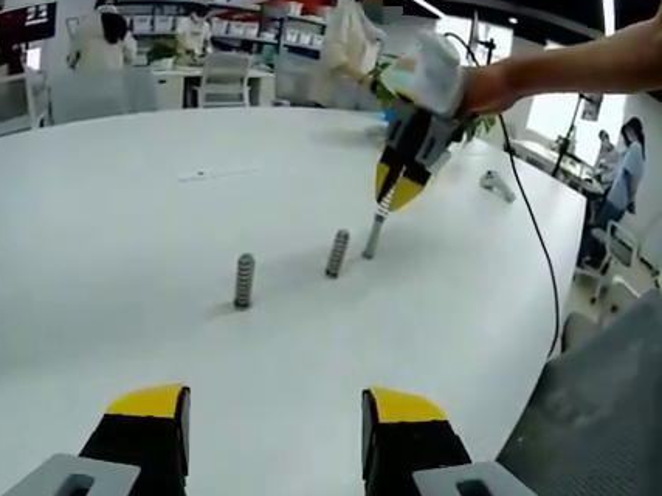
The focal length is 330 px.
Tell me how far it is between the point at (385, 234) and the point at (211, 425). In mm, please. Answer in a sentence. They're about 371mm apart.
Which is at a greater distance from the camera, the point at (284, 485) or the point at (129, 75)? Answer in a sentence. The point at (129, 75) is farther.
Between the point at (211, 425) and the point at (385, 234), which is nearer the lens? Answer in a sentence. Pretty sure it's the point at (211, 425).
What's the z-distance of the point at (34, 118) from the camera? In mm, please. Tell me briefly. Approximately 1347mm.
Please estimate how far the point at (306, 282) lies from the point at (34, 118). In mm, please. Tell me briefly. Straight line: 2286mm.
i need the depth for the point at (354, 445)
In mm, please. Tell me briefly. Looks like 211mm.
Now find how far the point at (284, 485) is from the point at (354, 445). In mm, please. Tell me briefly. Roughly 61mm in a straight line.
